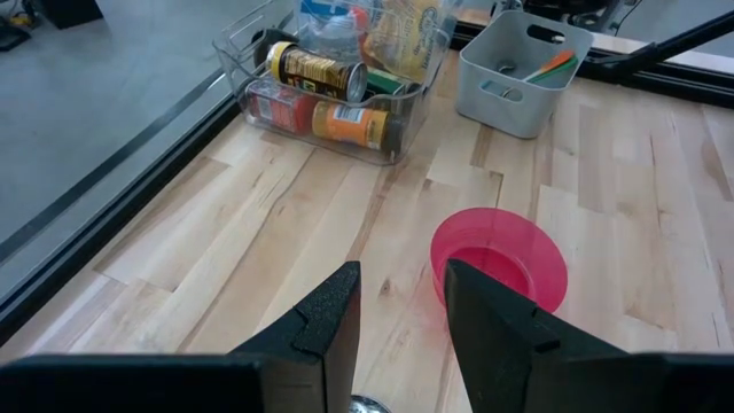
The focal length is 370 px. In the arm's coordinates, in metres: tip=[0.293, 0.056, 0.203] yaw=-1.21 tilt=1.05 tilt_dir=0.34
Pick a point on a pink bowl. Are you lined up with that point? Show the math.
Pink bowl: pixel (485, 236)
Going straight down, the gripper lands: below the picture
Error right in the picture ~ 0.111 m
Error up in the picture ~ 0.163 m
Picture right, in the arm's axes = (cos(yaw), sin(yaw)) = (cos(-1.21), sin(-1.21)) = (0.353, -0.936)
Picture up, in the arm's axes = (-sin(yaw), cos(yaw)) = (0.936, 0.353)
Move = error right * picture right + error up * picture up = 0.111 * (0.353, -0.936) + 0.163 * (0.936, 0.353) = (0.192, -0.046) m
Target = tip + move = (0.293, 0.056) + (0.192, -0.046) = (0.485, 0.010) m
Length of the move = sqrt(0.192**2 + (-0.046)**2) = 0.197 m
Lined up (within 0.02 m)? 0.197 >= 0.02, so no
